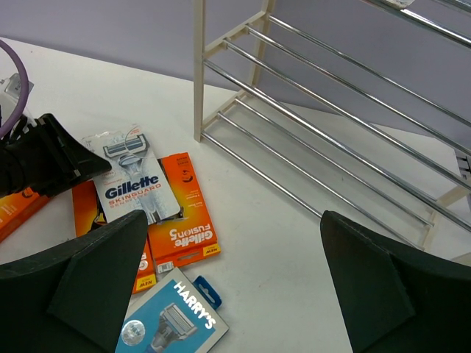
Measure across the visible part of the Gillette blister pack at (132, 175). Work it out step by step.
Actual size ≈ 10.2 cm
Edges: (97, 189), (159, 166)
Size in pixels = sqrt((159 - 97)^2 + (189 - 166)^2) = 66 px
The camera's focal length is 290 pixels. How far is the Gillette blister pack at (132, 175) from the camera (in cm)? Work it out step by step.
Distance = focal length * actual size / size in pixels = 290 * 10.2 / 66 = 44.8 cm
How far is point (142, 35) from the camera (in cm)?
59.7
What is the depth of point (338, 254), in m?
0.122
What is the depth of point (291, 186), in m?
0.546
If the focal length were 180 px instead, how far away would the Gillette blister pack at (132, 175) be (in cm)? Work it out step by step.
Distance = focal length * actual size / size in pixels = 180 * 10.2 / 66 = 27.8 cm
